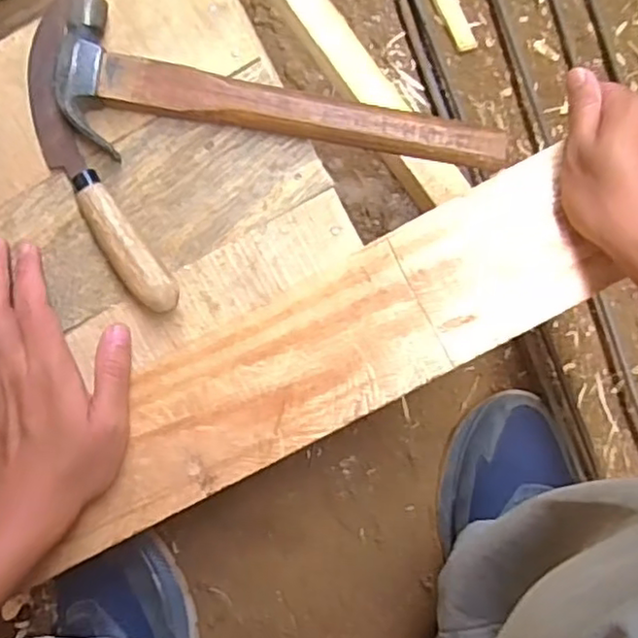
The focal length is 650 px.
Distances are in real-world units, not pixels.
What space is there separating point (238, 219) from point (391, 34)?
248mm

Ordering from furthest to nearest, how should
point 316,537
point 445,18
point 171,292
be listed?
point 445,18
point 316,537
point 171,292

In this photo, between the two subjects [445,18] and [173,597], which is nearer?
[173,597]

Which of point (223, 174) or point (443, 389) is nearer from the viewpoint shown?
point (223, 174)

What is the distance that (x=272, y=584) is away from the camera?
518mm

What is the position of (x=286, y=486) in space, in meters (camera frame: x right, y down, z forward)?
(-0.025, 0.133, 0.515)

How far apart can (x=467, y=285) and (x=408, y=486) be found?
0.651ft

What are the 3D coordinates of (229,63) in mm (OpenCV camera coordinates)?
(-56, -161, 420)

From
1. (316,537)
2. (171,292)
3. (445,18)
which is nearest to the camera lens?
(171,292)

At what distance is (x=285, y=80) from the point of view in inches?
20.62

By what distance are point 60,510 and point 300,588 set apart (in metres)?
0.215

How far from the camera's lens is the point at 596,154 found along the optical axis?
1.246 ft

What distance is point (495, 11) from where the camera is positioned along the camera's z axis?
1.931 ft

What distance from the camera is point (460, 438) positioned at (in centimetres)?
53.3

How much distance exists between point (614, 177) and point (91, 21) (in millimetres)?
322

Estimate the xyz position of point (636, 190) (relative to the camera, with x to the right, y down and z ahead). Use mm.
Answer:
(178, -72, 364)

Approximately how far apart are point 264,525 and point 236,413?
0.139 metres

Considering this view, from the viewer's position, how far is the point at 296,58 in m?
0.522

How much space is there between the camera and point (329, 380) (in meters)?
0.424

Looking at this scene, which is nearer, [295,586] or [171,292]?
[171,292]

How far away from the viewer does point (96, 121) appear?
1.389ft

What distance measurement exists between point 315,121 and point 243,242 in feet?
0.290

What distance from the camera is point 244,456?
426mm
